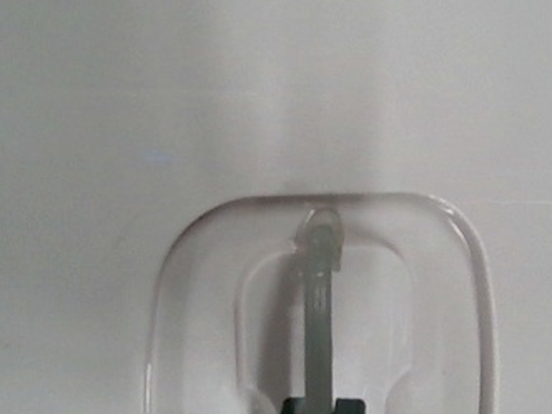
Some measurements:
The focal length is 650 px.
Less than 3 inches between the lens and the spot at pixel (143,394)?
no
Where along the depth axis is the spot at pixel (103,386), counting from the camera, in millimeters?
183
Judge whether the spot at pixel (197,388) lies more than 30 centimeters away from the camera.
no
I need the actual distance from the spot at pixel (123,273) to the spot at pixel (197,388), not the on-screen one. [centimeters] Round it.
4
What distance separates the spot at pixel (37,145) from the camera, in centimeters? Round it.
17
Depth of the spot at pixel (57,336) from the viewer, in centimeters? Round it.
18
